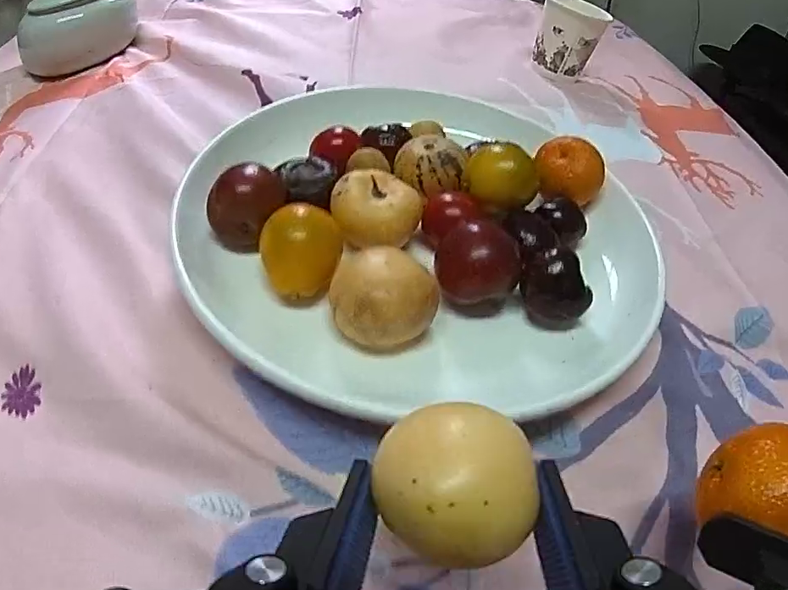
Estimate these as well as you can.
Considering only the image's vertical axis, the way the lidded white bowl seen at (77, 24) lies from the white plate seen at (622, 278) is up.
To place the lidded white bowl seen at (77, 24) at the paper cup, the robot would have to move it horizontally to the right in the image.
Along the image's vertical axis, the paper cup is displaced from the white plate seen at (622, 278) in this direction: up.
